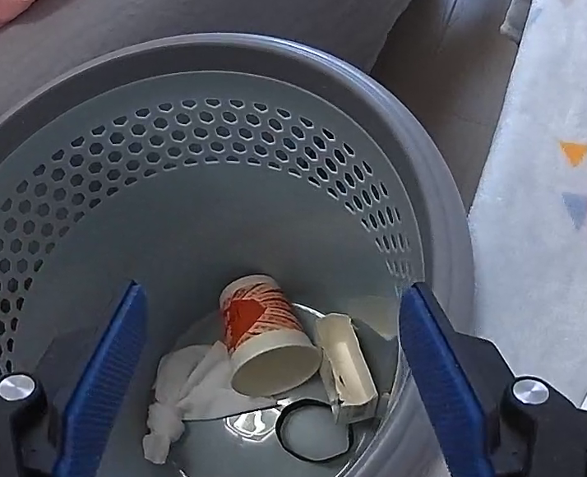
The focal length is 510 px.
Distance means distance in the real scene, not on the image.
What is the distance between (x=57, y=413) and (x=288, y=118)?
20.9 cm

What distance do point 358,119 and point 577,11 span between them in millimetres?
160

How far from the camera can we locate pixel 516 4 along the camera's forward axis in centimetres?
47.0

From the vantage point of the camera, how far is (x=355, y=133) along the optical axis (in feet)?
0.731

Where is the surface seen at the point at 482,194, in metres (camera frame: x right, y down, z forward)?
(0.077, -0.016, 0.196)

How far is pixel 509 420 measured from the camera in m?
0.075

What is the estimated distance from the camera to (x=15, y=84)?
263 mm

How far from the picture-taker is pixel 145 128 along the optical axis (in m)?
0.287

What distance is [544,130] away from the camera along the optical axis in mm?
203

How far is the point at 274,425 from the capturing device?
38.6 centimetres

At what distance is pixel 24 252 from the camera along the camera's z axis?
27.8 cm

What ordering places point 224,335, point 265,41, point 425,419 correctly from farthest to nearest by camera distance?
1. point 224,335
2. point 265,41
3. point 425,419

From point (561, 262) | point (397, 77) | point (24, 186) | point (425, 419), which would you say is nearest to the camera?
point (425, 419)

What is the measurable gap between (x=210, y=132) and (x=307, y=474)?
26.4cm

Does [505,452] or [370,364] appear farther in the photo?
[370,364]

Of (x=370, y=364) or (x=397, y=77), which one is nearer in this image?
(x=370, y=364)

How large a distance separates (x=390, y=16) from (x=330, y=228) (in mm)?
404

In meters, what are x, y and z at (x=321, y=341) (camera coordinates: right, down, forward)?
(0.021, 0.079, 0.381)

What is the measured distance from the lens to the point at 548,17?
0.240 metres

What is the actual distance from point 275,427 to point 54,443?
1.106ft

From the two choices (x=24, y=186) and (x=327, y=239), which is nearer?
(x=24, y=186)

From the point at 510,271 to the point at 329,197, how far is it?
0.133 m

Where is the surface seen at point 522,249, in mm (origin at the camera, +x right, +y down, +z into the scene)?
(87, 6, 179)
